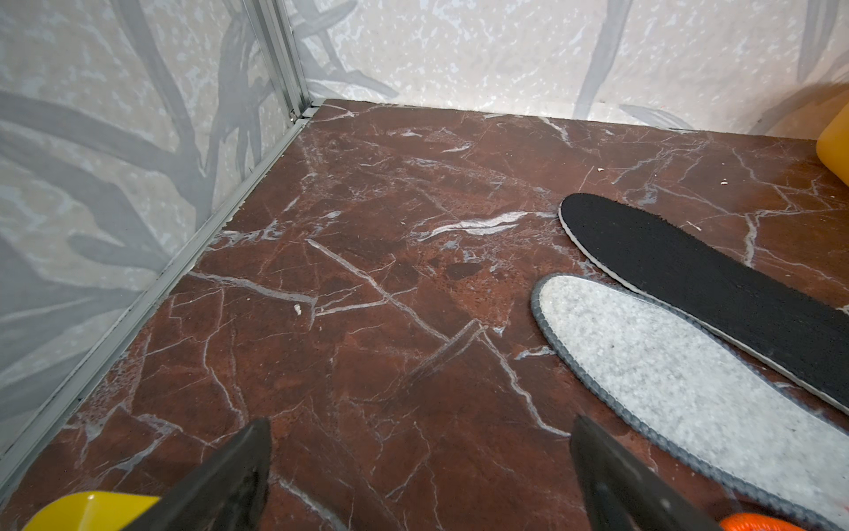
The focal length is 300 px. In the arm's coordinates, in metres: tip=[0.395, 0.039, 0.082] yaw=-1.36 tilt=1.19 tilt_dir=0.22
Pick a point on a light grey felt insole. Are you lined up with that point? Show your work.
Light grey felt insole: at (676, 384)
Spot straight below the gripper: (425, 471)
Gap right in the image: about 0.141 m
Gap up in the image: about 0.037 m
Image right, in the arm's axes = (cos(yaw), sin(yaw)) = (cos(-1.36), sin(-1.36)) = (0.209, -0.978)
Image up, in the arm's axes = (-sin(yaw), cos(yaw)) = (0.978, 0.209)
Move = gap right * image right + gap up * image up = 0.141 * (0.209, -0.978) + 0.037 * (0.978, 0.209) = (0.066, -0.130) m
New position = tip + move = (0.395, 0.039) + (0.066, -0.130) = (0.461, -0.091) m
Distance to move = sqrt(0.066^2 + (-0.130)^2) = 0.146 m
Lined up (within 0.02 m)? 0.146 >= 0.02, so no
